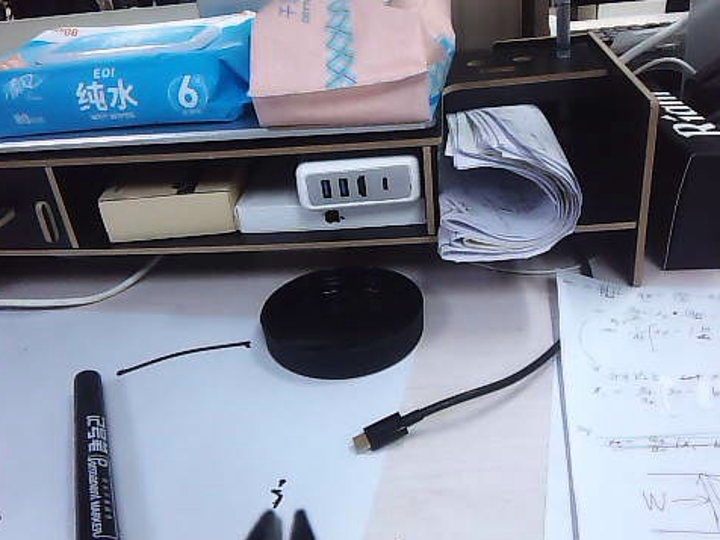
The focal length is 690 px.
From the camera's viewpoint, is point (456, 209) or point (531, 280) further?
point (531, 280)

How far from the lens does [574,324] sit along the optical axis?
16.05 inches

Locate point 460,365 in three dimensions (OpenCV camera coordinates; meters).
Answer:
(0.056, 0.053, 0.387)

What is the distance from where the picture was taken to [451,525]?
29.2 centimetres

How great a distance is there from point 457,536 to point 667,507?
8.8cm

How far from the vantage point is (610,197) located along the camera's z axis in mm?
444

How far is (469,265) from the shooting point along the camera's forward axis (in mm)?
484

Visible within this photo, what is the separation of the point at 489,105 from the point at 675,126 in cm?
11.9

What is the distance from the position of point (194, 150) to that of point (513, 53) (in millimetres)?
263

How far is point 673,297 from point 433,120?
0.183m

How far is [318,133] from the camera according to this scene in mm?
413

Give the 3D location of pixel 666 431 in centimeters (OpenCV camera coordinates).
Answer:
(14.3, 7.5, 32.6)

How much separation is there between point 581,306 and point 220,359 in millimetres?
222

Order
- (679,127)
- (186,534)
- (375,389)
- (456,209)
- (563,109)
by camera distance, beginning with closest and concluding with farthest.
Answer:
(186,534) < (375,389) < (456,209) < (679,127) < (563,109)

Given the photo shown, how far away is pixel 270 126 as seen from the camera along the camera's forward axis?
0.413m

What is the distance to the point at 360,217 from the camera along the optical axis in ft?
1.462

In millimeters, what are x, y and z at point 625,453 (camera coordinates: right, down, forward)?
(121, 83, 317)

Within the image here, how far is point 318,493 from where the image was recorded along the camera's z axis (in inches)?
12.38

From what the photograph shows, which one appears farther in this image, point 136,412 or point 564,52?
point 564,52

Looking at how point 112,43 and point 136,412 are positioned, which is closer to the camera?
point 136,412

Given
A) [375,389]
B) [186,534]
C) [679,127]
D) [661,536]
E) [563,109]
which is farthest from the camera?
[563,109]

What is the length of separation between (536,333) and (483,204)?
8.2cm

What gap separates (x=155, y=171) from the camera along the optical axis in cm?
47.7
